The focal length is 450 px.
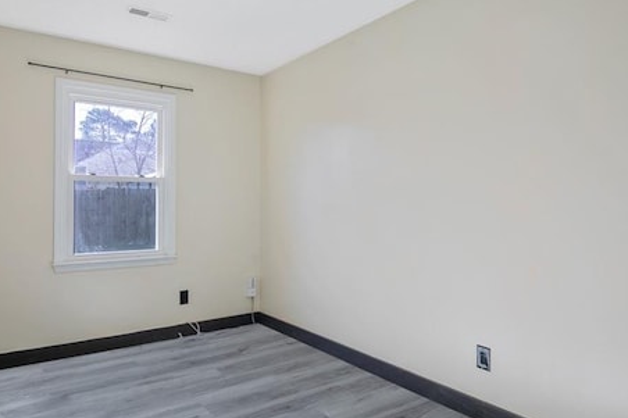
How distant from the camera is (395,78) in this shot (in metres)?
2.93

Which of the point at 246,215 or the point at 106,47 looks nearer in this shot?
the point at 106,47

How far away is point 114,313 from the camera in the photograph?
356 centimetres

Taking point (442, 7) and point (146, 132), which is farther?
point (146, 132)

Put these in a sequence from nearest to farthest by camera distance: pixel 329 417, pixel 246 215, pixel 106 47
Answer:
pixel 329 417
pixel 106 47
pixel 246 215

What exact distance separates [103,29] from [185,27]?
0.59 meters

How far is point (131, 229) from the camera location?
12.1ft

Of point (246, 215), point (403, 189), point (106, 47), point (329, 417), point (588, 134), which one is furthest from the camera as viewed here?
point (246, 215)

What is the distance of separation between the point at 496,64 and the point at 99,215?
2981mm

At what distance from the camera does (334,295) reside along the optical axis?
3458 millimetres

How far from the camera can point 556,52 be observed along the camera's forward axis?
211 centimetres

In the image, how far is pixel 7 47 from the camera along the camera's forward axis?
10.3ft

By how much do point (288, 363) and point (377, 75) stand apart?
6.91ft

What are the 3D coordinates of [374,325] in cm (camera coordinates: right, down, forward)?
(41, 80, 307)

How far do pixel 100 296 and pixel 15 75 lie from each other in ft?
5.57

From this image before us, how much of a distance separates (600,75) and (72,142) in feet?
11.0

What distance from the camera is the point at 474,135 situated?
245 cm

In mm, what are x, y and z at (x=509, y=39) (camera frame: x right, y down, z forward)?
(964, -835, 2299)

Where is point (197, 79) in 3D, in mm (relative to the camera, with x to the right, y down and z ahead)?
(-1019, -1126, 4007)

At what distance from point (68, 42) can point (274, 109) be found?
1.69 metres

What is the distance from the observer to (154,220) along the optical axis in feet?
12.5

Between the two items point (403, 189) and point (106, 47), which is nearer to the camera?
point (403, 189)

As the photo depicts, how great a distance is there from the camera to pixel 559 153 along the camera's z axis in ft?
6.85
